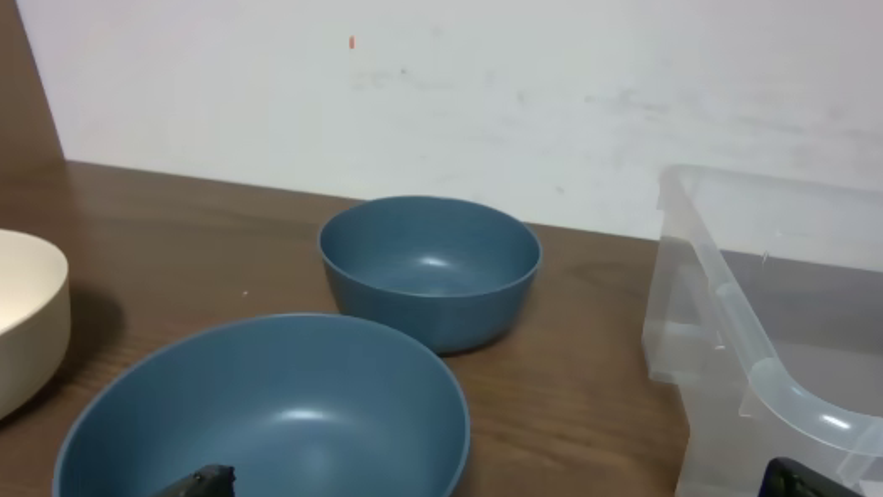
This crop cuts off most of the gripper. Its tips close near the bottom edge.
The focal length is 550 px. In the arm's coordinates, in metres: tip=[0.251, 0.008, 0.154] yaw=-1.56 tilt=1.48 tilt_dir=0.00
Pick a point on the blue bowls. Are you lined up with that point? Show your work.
Blue bowls: at (267, 439)
Spot straight below the gripper: below the image
Offset right in the image ≈ -0.100 m
Offset up in the image ≈ 0.151 m
Image right, in the arm's axes = (cos(yaw), sin(yaw)) = (cos(-1.56), sin(-1.56)) = (0.011, -1.000)
Image up, in the arm's axes = (-sin(yaw), cos(yaw)) = (1.000, 0.011)
Move = offset right · image right + offset up · image up = -0.100 · (0.011, -1.000) + 0.151 · (1.000, 0.011) = (0.150, 0.102) m
New position = tip + move = (0.251, 0.008) + (0.150, 0.102) = (0.401, 0.110) m
Distance to move = √(0.150² + 0.102²) = 0.181 m
Lined up (within 0.02 m)? 0.181 ≥ 0.02, so no
